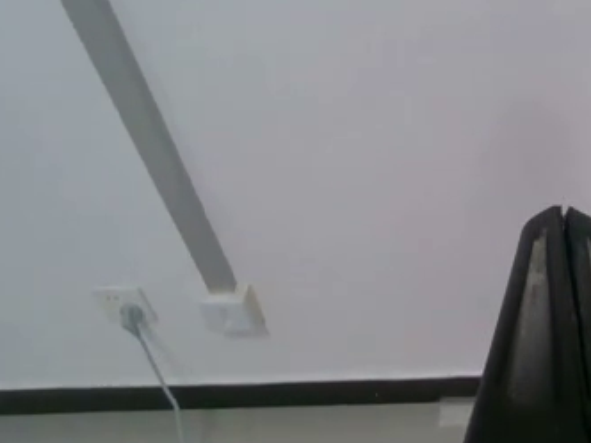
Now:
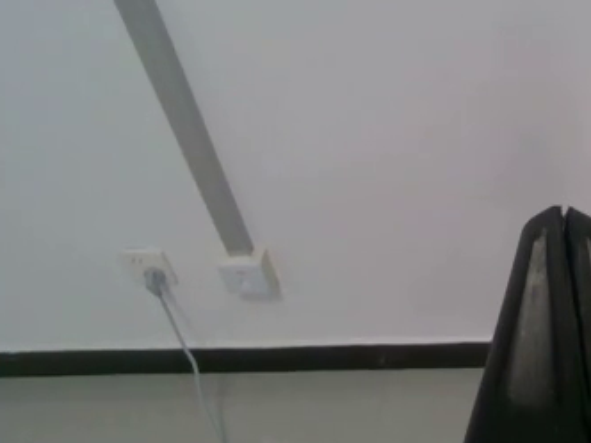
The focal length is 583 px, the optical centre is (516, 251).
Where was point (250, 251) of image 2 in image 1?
[232, 288]
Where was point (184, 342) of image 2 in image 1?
[163, 379]
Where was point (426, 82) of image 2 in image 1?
[417, 112]
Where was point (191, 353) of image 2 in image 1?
[170, 390]
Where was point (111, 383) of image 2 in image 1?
[88, 421]
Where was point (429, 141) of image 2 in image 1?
[422, 173]
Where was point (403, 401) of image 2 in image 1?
[397, 439]
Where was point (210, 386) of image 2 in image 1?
[193, 423]
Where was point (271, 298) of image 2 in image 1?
[256, 334]
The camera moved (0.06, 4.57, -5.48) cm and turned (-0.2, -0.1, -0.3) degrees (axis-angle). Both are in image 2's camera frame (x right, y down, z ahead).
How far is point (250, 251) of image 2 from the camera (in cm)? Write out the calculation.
In image 1: (232, 288)
Lens distortion: small
Corrected for the turn = (232, 288) rotated by (0.2, 0.1, 0.3) degrees = (233, 284)
Parallax in y = 284 − 251 = 33 px
Pixels from centre = 284 − 251 = 33 px
Depth = (focal length × move down − pixels from centre × move ahead) / parallax = (583 × 4.57 − 33 × (-5.48)) / 33 = (2664.31 − (-180.84)) / 33 = 2845.15 / 33 = 86.2 cm
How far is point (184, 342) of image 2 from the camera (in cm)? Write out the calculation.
In image 1: (163, 379)
Lens distortion: small
Corrected for the turn = (163, 379) rotated by (0.2, 0.1, 0.3) degrees = (164, 375)
Parallax in y = 375 − 342 = 33 px
Pixels from centre = 375 − 251 = 124 px
Depth = (focal length × move down − pixels from centre × move ahead) / parallax = (583 × 4.57 − 124 × (-5.48)) / 33 = (2664.31 − (-679.52)) / 33 = 3343.83 / 33 = 101.3 cm
